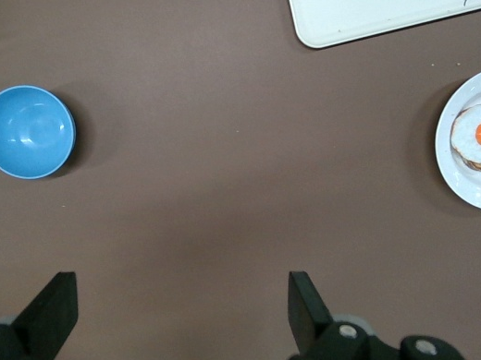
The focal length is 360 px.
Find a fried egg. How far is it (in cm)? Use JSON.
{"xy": [475, 128], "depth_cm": 52.8}
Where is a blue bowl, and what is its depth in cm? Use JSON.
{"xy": [28, 130], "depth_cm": 55.0}
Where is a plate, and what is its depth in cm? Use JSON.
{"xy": [475, 186], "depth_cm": 54.6}
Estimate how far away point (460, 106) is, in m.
0.529
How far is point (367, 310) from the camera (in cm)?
58.6
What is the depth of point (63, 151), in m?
0.544
